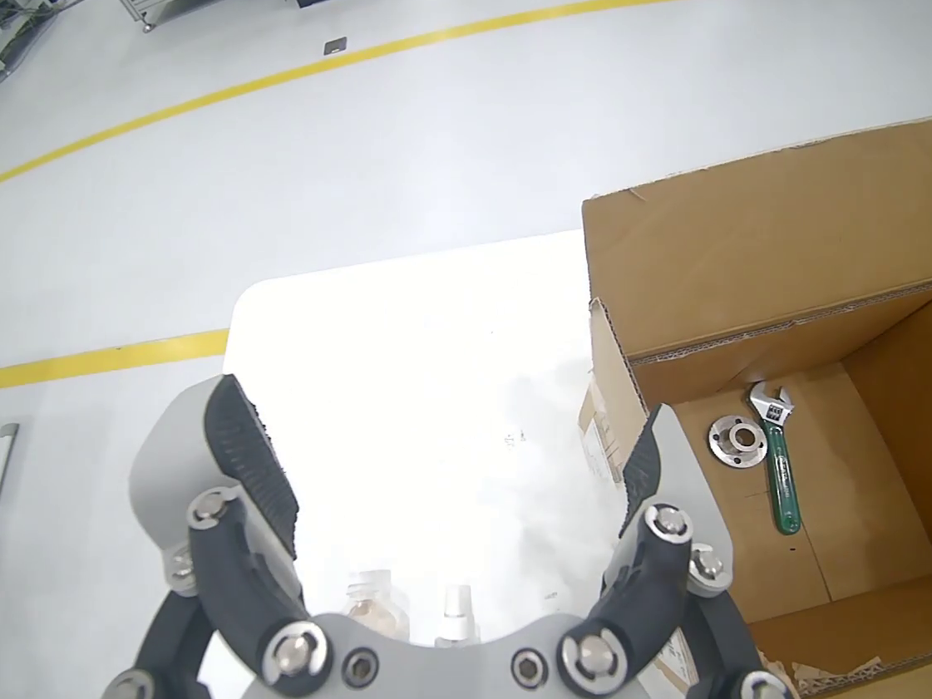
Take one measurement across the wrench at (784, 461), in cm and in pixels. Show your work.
Real size ≈ 13.6 cm
Edge pixels: (770, 396), (799, 530)
Size in pixels = √((799 - 770)² + (530 - 396)²) = 137 px
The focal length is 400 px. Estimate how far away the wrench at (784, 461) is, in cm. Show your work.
Depth = focal length × real size / size in pixels = 400 × 13.6 / 137 = 39.7 cm
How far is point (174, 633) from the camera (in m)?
0.074
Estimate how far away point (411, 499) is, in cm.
45.6
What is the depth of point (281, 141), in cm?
165.0
